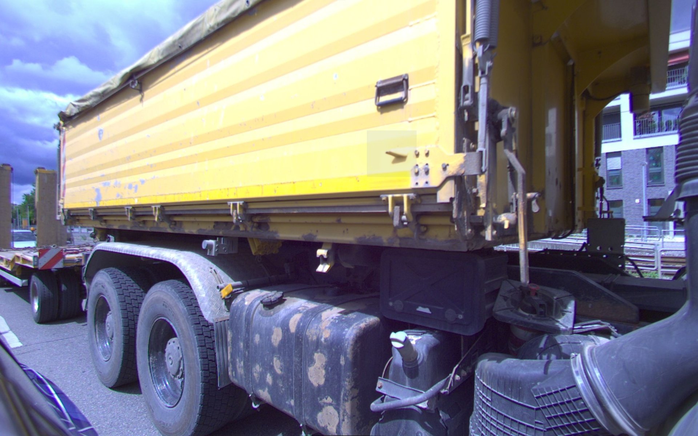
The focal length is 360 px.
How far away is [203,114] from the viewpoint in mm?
1707

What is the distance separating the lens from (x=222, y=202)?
7.96 feet

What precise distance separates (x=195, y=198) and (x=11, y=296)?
8599mm

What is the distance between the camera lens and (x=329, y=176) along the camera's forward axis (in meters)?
1.84

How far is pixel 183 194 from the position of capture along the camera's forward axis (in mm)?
2224

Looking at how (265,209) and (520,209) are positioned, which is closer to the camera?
(520,209)

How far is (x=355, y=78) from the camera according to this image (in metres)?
1.35

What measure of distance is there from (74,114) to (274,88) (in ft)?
11.4

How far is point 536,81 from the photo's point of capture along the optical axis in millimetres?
1224

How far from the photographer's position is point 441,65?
3.71ft

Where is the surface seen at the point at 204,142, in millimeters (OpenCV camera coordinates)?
(-657, -343, 1718)

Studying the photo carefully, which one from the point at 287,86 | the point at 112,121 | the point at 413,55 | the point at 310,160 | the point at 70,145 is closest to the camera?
the point at 413,55

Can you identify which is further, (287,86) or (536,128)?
(287,86)

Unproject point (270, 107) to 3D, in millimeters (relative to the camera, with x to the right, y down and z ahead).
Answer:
(-379, -552, 1877)

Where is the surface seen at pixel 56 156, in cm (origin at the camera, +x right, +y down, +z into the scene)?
(-330, -67, 416)

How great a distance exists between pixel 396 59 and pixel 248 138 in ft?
3.53

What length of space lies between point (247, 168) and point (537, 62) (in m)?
1.38

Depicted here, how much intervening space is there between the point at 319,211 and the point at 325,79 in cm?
51

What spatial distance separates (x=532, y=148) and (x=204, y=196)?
1632 millimetres

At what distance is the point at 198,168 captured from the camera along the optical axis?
1.78 meters

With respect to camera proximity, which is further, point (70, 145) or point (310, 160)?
point (70, 145)

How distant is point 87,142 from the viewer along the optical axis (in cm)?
333

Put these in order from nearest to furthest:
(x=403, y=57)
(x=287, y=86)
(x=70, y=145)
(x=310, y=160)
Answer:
(x=403, y=57) < (x=287, y=86) < (x=310, y=160) < (x=70, y=145)
